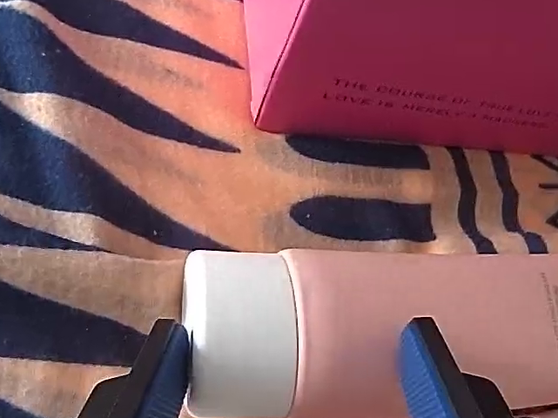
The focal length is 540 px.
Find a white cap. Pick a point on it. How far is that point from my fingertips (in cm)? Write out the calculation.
Where the fingertips would meet: pixel (298, 338), depth ≈ 13.1 cm
White cap: pixel (239, 299), depth ≈ 12.1 cm
Forward = object depth − fingertip depth = 12.1 − 13.1 = -1.0 cm
Right of the fingertips ≈ -1.3 cm
Down from the fingertips ≈ -1.2 cm
Distance = √(forward² + right² + down²) = √((-1.0)² + (-1.3)² + (-1.2)²) = 2.0 cm
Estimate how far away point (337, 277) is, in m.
0.131
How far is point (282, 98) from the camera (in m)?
0.174
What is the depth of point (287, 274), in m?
0.129
